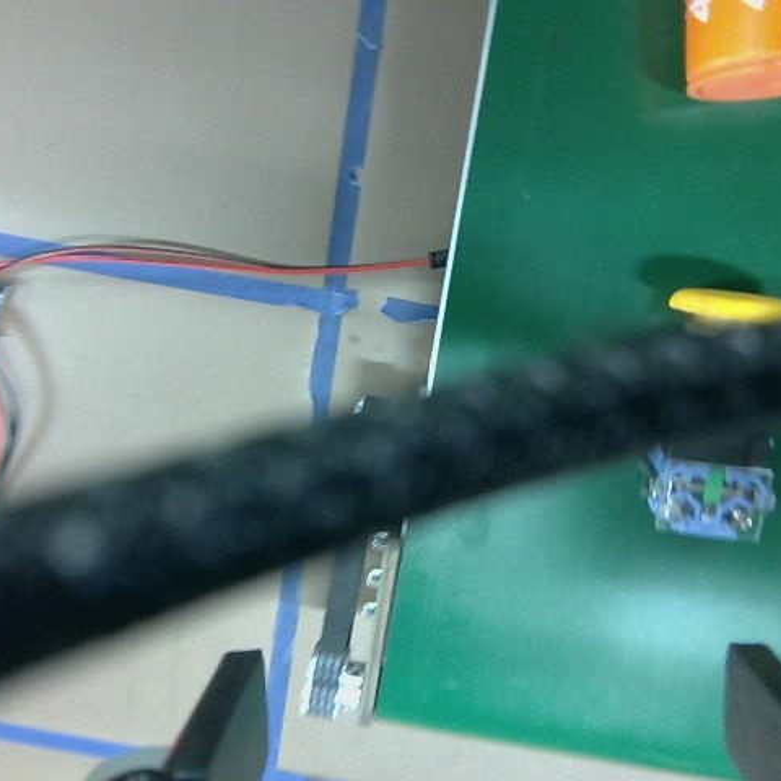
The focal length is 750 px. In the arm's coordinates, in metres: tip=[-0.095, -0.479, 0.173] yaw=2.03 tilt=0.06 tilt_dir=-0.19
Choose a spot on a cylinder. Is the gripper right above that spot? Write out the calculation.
Cylinder: at (772, 43)
Spot straight below the gripper: (479, 508)
Error right in the picture ≈ 0.079 m
Error up in the picture ≈ 0.143 m
Picture right, in the arm's axes = (cos(yaw), sin(yaw)) = (cos(2.03), sin(2.03)) = (-0.443, 0.896)
Picture up, in the arm's axes = (-sin(yaw), cos(yaw)) = (-0.896, -0.443)
Move = error right × picture right + error up × picture up = 0.079 × (-0.443, 0.896) + 0.143 × (-0.896, -0.443) = (-0.163, 0.007) m
Target = tip + move = (-0.095, -0.479) + (-0.163, 0.007) = (-0.258, -0.472) m
Length of the move = √((-0.163)² + 0.007²) = 0.163 m
Lined up (within 0.02 m)? 0.163 ≥ 0.02, so no
